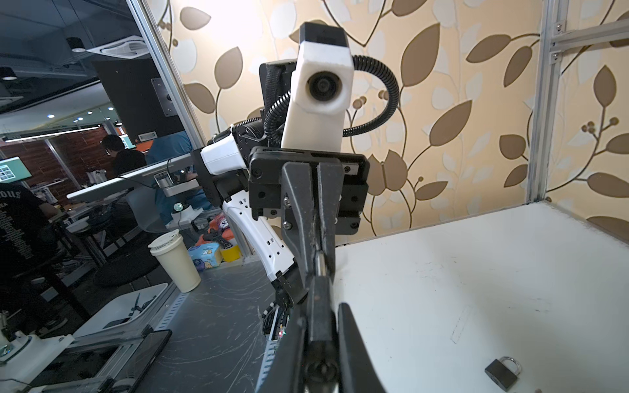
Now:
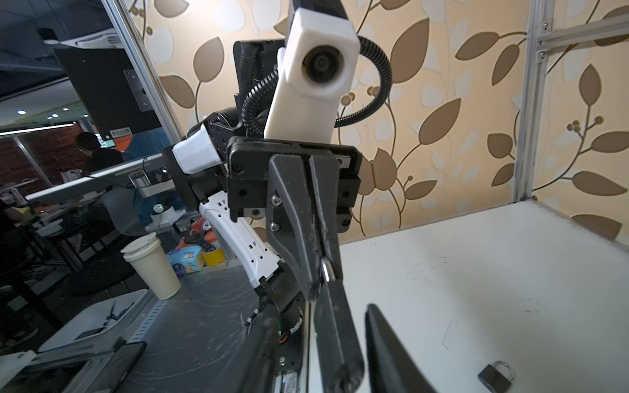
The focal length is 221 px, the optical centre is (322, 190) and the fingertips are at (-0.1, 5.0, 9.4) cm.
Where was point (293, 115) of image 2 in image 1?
[304, 128]
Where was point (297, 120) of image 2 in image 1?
[308, 132]
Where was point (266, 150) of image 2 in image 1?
[281, 159]
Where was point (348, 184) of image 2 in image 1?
[356, 189]
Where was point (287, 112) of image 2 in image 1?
[298, 126]
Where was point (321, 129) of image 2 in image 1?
[330, 140]
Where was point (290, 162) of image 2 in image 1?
[299, 169]
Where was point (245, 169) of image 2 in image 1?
[262, 174]
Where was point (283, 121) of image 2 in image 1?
[296, 133]
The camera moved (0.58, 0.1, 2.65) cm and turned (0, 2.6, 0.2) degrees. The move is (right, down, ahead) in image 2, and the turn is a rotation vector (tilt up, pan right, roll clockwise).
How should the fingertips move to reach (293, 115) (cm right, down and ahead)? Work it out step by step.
In image 1: (304, 128)
Lens distortion: small
Without the rotation = (304, 128) rotated by (0, -2.6, -0.2) degrees = (294, 128)
Parallax in y = 128 - 115 = 13 px
Pixels from centre = 128 - 190 = -62 px
Depth = (focal length × move down - pixels from centre × move ahead) / parallax = (221 × 0.1 - (-62) × 2.65) / 13 = (22.1 - (-164.3)) / 13 = 186.4 / 13 = 14.3 cm
Right of the camera ≈ -1.9 cm
Down from the camera ≈ -4.6 cm
From the fingertips = (right, down, depth) - fingertips = (-1.9, -4.6, 14.3) - (-0.1, 5.0, 9.4) = (-1.8, -9.6, 4.9) cm
Between the fingers? no
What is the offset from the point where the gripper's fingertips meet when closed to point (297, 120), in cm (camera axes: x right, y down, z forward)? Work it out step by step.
In image 1: (308, 132)
Lens distortion: small, but non-square pixels can throw off triangulation
Depth by eye ≈ 15.0 cm
Right of the camera ≈ -1.7 cm
Down from the camera ≈ -4.5 cm
From the fingertips = (right, down, depth) - fingertips = (-1.7, -4.5, 15.0) - (-0.1, 5.0, 9.4) = (-1.6, -9.5, 5.6) cm
Between the fingers? no
